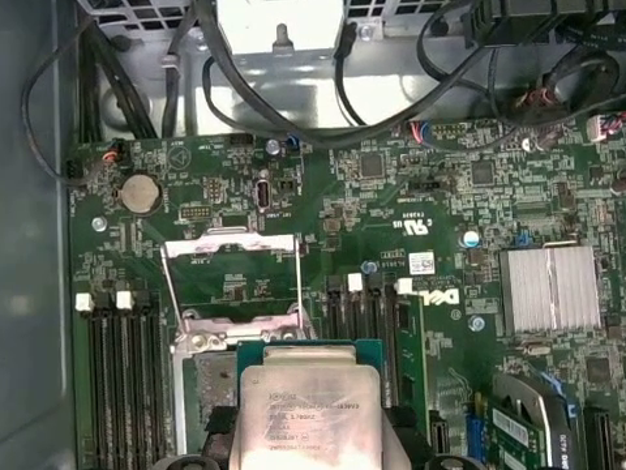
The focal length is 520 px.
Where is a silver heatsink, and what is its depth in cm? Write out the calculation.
Location: (549, 283)
Opposite edges: (503, 294), (597, 286)
Size in the image = sqrt((597 - 503)^2 + (294 - 286)^2) = 94 px
Real size: about 4.6 cm
Distance from the camera = focal length * real size / size in the image = 520 * 4.6 / 94 = 25.4 cm
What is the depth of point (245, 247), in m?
0.266
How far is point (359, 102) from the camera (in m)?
0.290
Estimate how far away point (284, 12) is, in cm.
19.6
